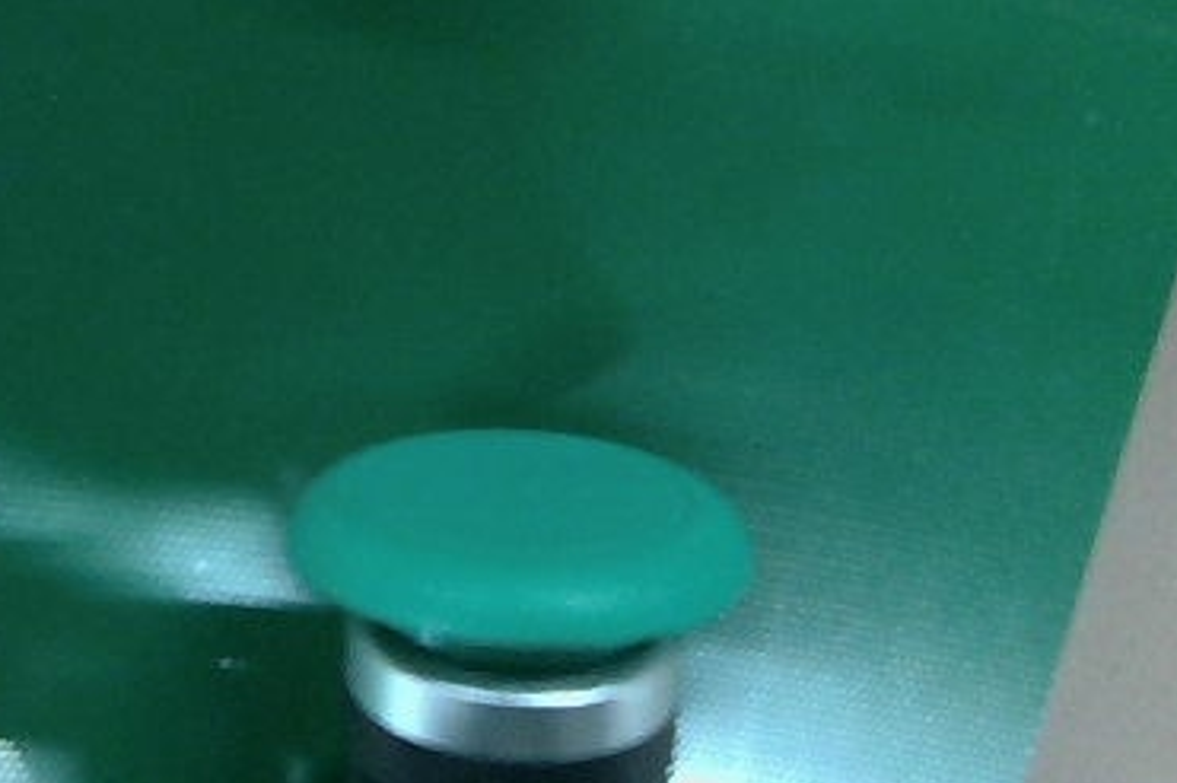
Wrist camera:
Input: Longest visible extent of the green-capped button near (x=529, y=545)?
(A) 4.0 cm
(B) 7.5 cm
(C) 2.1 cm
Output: (A) 4.0 cm
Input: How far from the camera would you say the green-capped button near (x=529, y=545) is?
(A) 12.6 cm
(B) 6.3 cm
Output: (A) 12.6 cm
